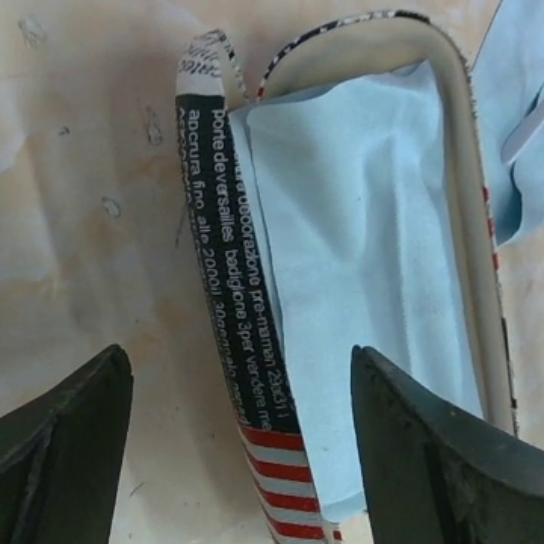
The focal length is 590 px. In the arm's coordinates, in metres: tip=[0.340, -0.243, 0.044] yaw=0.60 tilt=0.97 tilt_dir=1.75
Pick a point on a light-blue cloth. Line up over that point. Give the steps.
Light-blue cloth: at (342, 163)
Going straight down, the gripper lands at: (241, 362)
Offset right in the picture ≈ 0.032 m
Offset up in the picture ≈ 0.052 m
Picture right, in the arm's axes = (cos(yaw), sin(yaw)) = (cos(0.60), sin(0.60)) = (0.825, 0.565)
Picture up, in the arm's axes = (-sin(yaw), cos(yaw)) = (-0.565, 0.825)
Move = offset right × picture right + offset up × picture up = 0.032 × (0.825, 0.565) + 0.052 × (-0.565, 0.825) = (-0.003, 0.061) m
New position = tip + move = (0.340, -0.243) + (-0.003, 0.061) = (0.337, -0.182) m
Distance to move = √((-0.003)² + 0.061²) = 0.061 m
Already lined up (within 0.02 m)? 0.061 ≥ 0.02, so no
